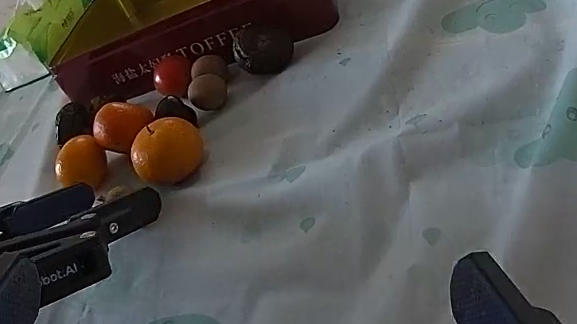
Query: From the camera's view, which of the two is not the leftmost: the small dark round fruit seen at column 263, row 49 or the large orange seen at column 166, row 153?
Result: the small dark round fruit
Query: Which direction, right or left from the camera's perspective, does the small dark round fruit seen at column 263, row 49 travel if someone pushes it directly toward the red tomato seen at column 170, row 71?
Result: left
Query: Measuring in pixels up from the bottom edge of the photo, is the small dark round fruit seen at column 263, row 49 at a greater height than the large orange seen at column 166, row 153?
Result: yes
